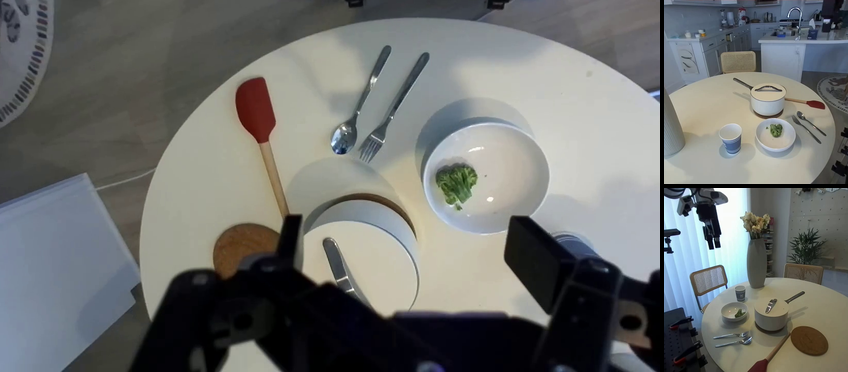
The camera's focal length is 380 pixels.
Question: From where this photo was taken, how far away is the red spatula near (256, 108), in centimetres? No need to be exact. Number only.
Answer: 62

Question: From where this photo was taken, how far away is the spot at pixel (589, 97), in centimetres? No need to be exact. Number only.
Answer: 55

Question: From where this photo was taken, how far away is the white bowl near (510, 201), in centimetres? No need to be exact. Number only.
Answer: 61

Question: From where this photo was taken, how far away is the spot at pixel (22, 218), in centimetres? No need to be exact. Number only.
Answer: 134

Question: From where this photo was taken, how far away is the spot at pixel (291, 111), in centimetres? No need to be exact. Number only.
Answer: 64

Question: From where this photo was taken, how far away is the spot at pixel (582, 114), in centimetres? No need to be exact. Number only.
Answer: 56

